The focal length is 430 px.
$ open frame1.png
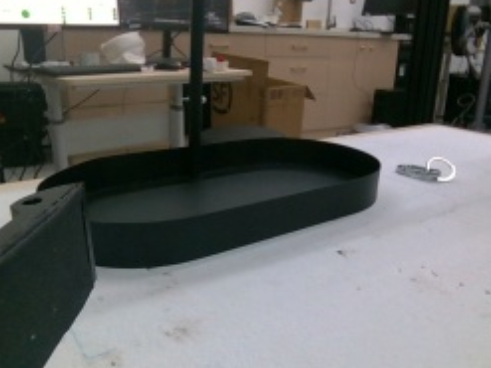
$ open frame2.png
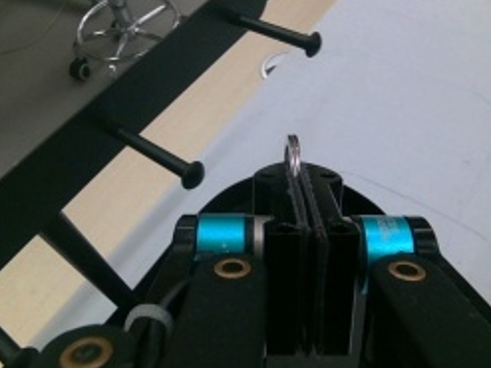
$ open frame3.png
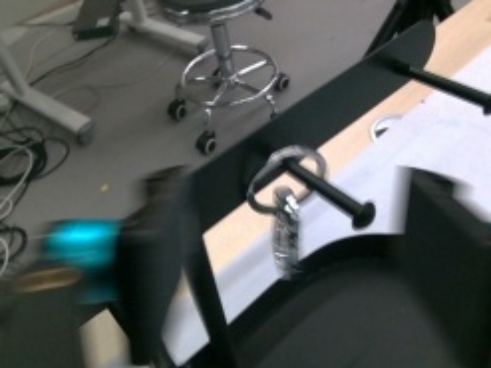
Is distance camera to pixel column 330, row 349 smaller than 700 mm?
Yes.
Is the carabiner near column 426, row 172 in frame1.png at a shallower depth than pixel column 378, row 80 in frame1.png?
Yes.
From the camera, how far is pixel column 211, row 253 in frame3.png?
Looks like 358 mm.
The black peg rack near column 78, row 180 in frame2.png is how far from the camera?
It's 146 mm away.
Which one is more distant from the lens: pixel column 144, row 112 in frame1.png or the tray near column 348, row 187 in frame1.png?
Pixel column 144, row 112 in frame1.png is further away.
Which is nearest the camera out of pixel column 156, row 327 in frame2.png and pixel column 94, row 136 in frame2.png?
The closer one is pixel column 156, row 327 in frame2.png.
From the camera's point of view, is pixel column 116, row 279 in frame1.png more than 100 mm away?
Yes.
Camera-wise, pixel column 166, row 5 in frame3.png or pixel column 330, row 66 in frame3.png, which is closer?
Pixel column 166, row 5 in frame3.png is nearer.
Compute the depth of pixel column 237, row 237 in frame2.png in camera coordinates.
Approximately 88 mm.
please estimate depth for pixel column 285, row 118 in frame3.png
143 mm, roughly.
